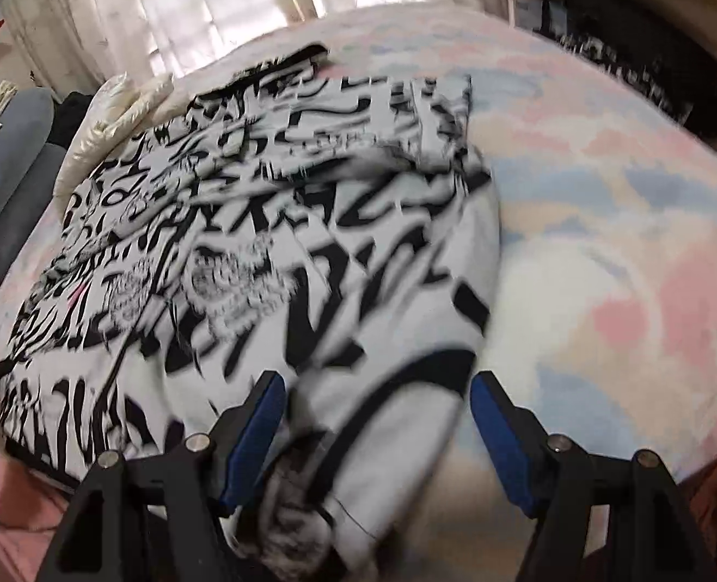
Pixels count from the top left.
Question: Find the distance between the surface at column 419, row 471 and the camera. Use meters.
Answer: 0.101 m.

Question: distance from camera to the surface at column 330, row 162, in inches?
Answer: 9.7 in.

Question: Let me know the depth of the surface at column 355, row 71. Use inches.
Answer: 18.2 in.

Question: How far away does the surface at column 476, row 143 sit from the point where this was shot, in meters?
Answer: 0.259 m.

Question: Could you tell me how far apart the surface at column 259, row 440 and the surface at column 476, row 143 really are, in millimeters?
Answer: 276 mm.

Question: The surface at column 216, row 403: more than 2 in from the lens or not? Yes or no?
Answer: Yes.

